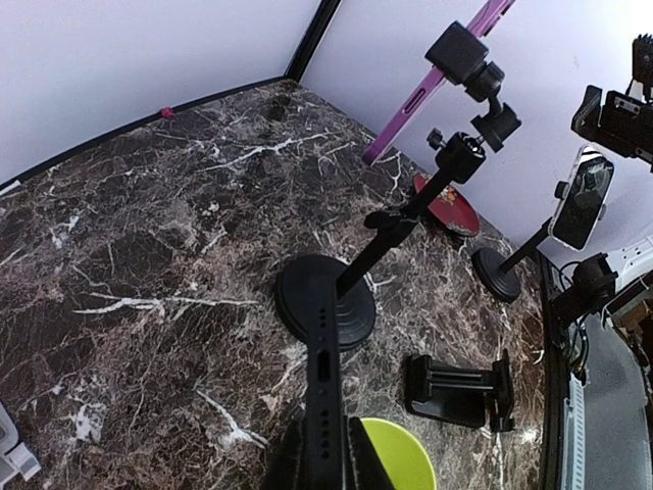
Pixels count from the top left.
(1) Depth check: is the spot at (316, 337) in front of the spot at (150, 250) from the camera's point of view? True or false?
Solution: true
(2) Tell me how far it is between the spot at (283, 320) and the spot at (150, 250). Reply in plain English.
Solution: roughly 145 mm
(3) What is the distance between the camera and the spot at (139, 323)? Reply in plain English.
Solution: Estimated at 264 mm.
